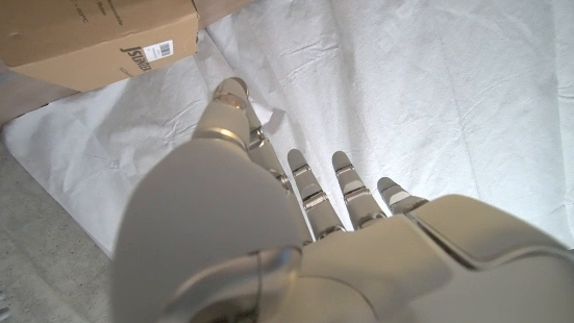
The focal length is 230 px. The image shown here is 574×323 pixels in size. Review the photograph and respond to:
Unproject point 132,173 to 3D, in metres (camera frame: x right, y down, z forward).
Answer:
(-0.468, 0.037, 0.731)

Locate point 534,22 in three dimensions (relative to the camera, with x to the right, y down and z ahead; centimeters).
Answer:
(51.4, -26.3, 47.5)

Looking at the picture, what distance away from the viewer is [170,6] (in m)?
0.21

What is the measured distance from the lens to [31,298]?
654 mm

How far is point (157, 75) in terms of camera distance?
0.66 meters

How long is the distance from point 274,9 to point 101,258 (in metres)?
0.90

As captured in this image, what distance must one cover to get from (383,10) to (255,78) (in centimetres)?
31.9

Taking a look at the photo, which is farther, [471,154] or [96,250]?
[96,250]

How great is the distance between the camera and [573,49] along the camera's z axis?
0.48m

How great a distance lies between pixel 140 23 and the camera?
207 millimetres

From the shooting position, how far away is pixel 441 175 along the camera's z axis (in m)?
0.58

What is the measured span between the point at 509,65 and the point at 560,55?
9.8 centimetres

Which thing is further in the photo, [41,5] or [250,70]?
[250,70]

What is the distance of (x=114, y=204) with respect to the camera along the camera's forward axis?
75.0 centimetres

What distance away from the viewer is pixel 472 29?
1.626 ft

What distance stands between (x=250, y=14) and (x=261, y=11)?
0.087 feet

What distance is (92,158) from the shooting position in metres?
0.71

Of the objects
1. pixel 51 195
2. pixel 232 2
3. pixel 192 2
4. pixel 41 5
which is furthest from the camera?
pixel 51 195

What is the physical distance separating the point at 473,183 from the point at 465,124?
0.15 m

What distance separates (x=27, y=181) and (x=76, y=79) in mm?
694

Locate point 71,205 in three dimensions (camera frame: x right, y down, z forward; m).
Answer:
(-0.650, 0.127, 0.726)

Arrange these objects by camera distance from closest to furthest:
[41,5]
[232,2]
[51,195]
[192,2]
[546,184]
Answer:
[41,5]
[192,2]
[232,2]
[546,184]
[51,195]

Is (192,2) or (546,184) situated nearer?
(192,2)
